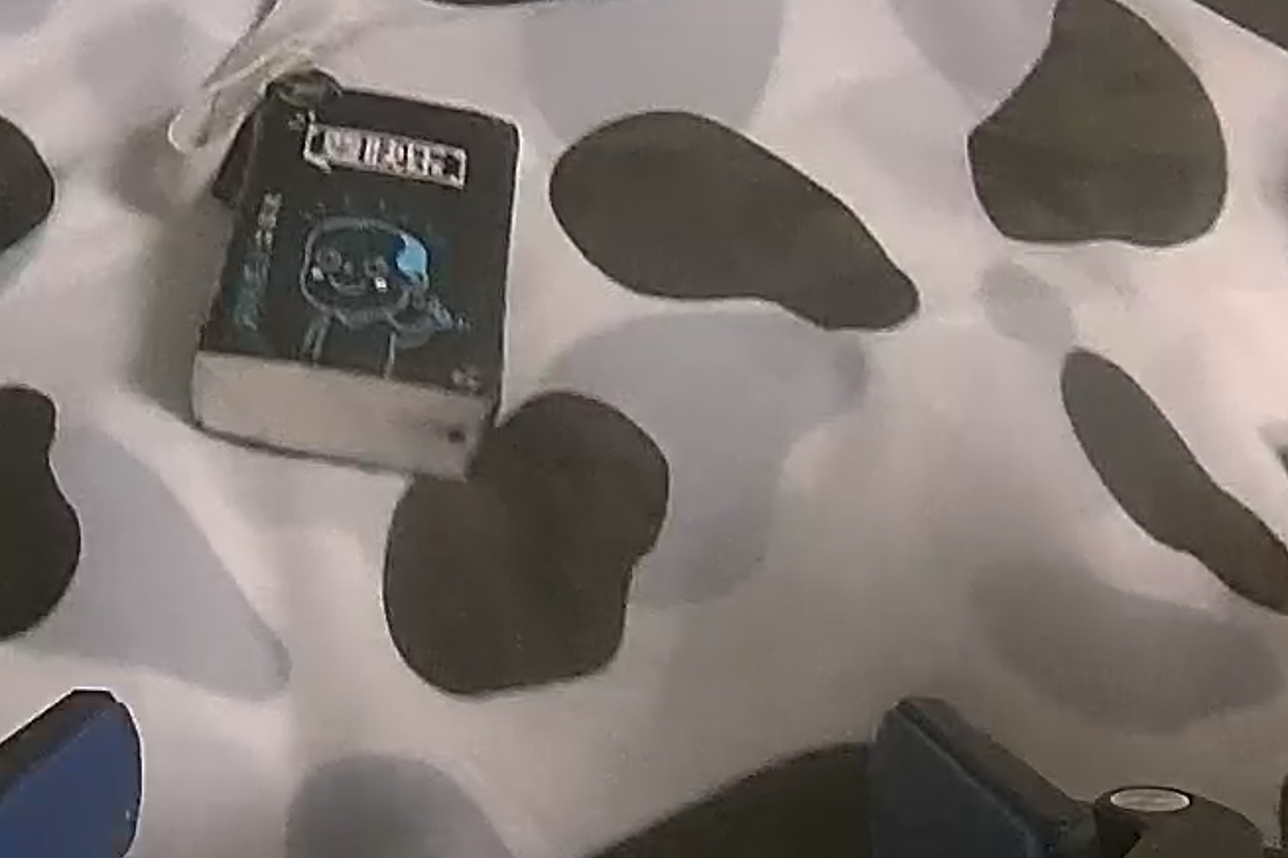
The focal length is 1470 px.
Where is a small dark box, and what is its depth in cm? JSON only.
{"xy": [361, 304], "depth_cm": 24.1}
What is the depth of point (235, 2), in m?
0.319
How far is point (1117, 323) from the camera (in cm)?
28.7
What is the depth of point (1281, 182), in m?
0.319
